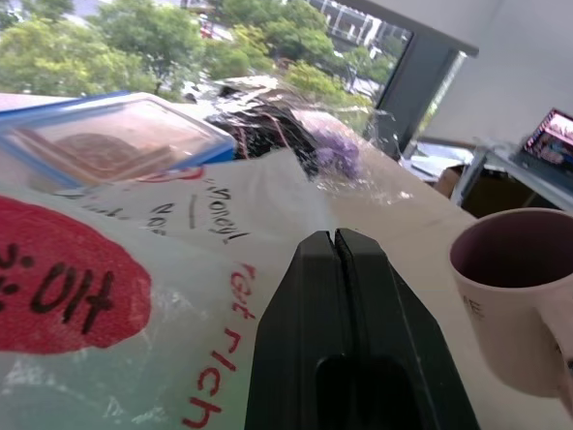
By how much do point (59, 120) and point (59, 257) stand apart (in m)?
0.290

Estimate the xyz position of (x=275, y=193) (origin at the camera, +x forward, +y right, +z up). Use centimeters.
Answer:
(14.2, -0.4, 0.8)

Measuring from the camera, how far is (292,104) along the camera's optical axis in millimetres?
523

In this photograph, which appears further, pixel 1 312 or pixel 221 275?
pixel 221 275

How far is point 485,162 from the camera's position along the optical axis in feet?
3.476

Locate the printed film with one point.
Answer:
[128,272]

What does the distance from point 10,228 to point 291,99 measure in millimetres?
490

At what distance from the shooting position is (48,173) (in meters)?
0.256

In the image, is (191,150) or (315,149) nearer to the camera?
(191,150)

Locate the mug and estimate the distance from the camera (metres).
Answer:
(526, 301), 0.196 metres

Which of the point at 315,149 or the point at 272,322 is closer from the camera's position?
the point at 272,322

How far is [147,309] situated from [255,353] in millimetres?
28

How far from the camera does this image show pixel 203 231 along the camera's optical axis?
4.89 inches

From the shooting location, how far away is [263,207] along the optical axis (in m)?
0.136

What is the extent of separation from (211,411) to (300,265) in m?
0.033

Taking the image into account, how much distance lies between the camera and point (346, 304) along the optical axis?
0.220ft

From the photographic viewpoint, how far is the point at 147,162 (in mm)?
305

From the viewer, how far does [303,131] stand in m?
0.493

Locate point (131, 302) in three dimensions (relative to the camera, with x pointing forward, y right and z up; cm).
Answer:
(7.8, -3.2, -1.8)
